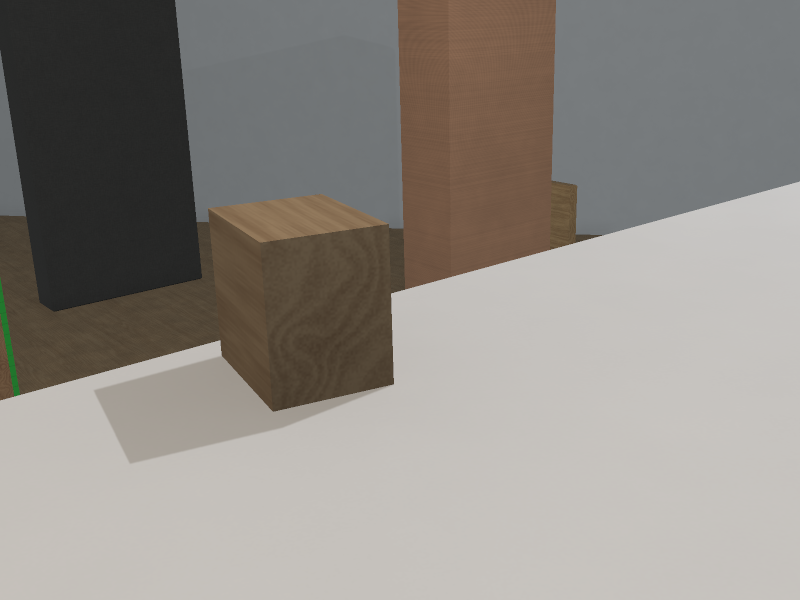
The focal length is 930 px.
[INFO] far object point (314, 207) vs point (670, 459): Point (314, 207)
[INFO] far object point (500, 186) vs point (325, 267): Point (500, 186)
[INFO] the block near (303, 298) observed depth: 19.3 cm
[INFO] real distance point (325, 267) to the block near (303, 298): 0.8 cm
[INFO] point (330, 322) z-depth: 19.7 cm
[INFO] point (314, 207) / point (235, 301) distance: 2.8 cm
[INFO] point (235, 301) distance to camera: 20.9 cm
